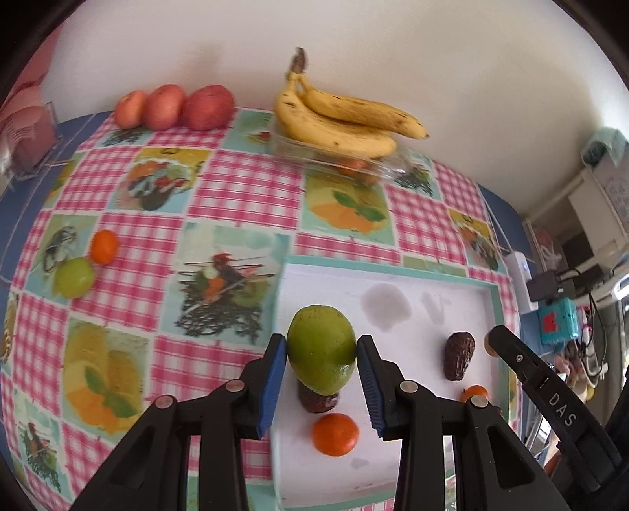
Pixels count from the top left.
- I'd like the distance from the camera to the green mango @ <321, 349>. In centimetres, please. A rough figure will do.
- 11 cm.
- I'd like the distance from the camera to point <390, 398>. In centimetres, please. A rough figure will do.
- 7 cm.
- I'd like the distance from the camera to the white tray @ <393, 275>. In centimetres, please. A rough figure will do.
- 24 cm.
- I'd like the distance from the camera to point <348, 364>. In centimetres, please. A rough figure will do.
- 12 cm.
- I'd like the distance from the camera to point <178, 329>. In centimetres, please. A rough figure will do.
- 19 cm.
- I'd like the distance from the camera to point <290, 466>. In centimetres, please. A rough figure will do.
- 16 cm.
